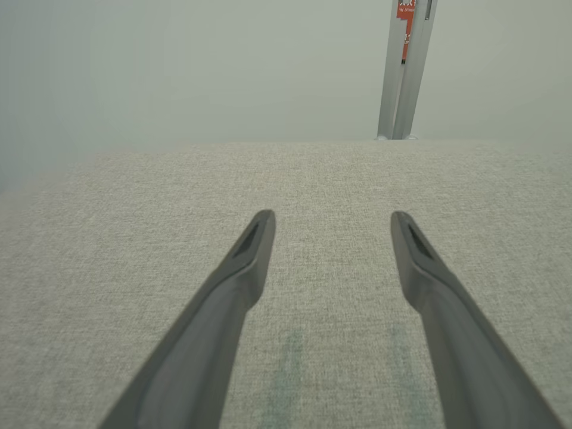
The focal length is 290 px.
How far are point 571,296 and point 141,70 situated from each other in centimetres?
69.3

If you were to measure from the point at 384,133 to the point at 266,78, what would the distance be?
0.278 meters

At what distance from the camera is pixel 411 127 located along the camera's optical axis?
619 millimetres

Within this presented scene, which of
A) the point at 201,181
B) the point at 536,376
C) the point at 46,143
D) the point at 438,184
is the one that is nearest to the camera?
the point at 536,376

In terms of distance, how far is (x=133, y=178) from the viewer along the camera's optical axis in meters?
0.285

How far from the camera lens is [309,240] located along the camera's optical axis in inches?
7.61

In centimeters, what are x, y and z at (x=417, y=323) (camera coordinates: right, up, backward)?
(6.6, -5.5, -14.1)

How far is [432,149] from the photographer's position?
0.988ft

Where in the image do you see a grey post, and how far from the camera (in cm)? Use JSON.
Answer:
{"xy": [407, 65], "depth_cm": 54.1}

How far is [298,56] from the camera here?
1.781 ft

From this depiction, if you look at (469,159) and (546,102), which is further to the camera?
(546,102)

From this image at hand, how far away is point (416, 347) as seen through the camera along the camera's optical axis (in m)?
0.132

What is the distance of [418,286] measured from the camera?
7.6 centimetres

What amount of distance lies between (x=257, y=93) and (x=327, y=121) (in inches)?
6.13

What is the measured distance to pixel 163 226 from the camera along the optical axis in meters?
0.220

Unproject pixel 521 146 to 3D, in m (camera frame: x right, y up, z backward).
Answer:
(0.270, 0.078, -0.298)

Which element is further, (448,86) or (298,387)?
(448,86)

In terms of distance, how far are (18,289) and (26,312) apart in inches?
0.93
